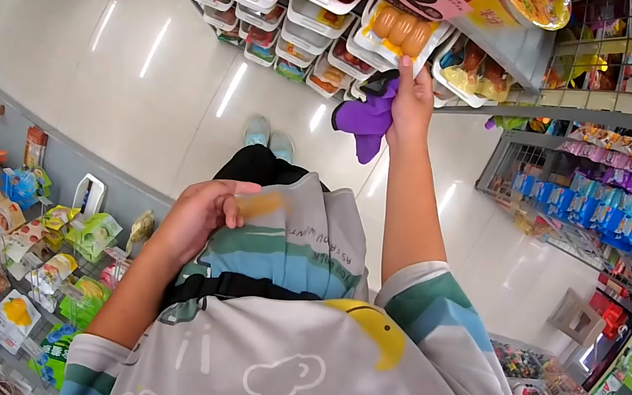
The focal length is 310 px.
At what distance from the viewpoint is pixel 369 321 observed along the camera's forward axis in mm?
286

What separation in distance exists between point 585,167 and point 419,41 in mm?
1077

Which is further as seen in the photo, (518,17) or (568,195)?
(568,195)

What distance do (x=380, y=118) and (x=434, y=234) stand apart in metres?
0.18

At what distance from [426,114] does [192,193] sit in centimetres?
33.1

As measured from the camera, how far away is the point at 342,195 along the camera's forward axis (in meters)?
0.54

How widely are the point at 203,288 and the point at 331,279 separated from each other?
0.497ft

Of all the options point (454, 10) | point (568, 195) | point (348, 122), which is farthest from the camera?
point (568, 195)

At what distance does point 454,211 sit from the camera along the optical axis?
171.9cm

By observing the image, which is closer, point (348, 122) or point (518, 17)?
point (518, 17)

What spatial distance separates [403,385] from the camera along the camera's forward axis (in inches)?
8.49

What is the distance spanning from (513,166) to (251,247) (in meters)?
1.54

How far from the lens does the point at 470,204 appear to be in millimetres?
1615

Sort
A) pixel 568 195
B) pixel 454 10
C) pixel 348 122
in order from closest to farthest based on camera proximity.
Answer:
pixel 454 10
pixel 348 122
pixel 568 195

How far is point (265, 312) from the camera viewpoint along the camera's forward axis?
27.2cm

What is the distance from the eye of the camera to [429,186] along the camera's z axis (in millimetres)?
406

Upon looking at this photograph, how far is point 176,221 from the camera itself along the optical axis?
337 millimetres

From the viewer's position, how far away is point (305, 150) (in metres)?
1.38

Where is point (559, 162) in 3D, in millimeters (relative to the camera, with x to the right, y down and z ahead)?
(1155, -161, 1105)

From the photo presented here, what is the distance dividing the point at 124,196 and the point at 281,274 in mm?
1199

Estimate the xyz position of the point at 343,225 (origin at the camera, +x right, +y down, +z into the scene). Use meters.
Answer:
(0.041, 0.042, 0.463)

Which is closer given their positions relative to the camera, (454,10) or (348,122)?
(454,10)

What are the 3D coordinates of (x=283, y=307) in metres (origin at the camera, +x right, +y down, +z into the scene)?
(-0.031, 0.104, 0.275)
